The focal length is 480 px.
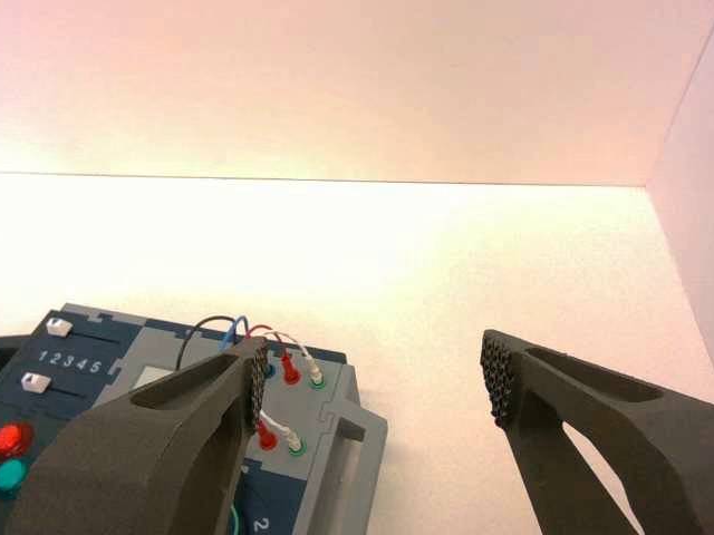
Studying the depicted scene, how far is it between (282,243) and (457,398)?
301 millimetres

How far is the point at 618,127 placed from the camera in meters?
0.579

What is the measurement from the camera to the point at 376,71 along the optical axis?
0.570 m

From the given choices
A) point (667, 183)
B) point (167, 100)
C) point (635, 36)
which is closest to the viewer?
point (635, 36)

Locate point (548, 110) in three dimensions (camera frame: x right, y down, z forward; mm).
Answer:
(230, -189, 575)

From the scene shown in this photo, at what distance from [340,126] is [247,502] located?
468mm

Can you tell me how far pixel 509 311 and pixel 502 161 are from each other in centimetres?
22.2

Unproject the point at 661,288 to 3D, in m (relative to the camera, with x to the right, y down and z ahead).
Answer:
(0.336, 0.023, 0.530)

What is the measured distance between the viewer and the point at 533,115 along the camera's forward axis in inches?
22.94

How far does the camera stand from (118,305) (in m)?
0.580

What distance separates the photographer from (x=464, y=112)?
23.29 inches

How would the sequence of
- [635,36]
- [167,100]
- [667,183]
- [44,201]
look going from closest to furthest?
[635,36]
[667,183]
[167,100]
[44,201]

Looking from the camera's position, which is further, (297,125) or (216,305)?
(297,125)

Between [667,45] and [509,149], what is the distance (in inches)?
7.56

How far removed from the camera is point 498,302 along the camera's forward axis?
536 mm

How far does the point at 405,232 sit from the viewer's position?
2.034ft

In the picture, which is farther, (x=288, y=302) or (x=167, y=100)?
(x=167, y=100)

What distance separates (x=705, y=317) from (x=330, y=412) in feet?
1.304

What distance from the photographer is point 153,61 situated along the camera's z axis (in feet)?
1.968

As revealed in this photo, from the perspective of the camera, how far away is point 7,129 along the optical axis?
72.2cm

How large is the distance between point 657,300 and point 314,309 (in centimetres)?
37.8

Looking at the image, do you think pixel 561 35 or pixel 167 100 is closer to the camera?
pixel 561 35

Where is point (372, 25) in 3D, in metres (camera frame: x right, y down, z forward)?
(0.017, -0.272, 0.530)
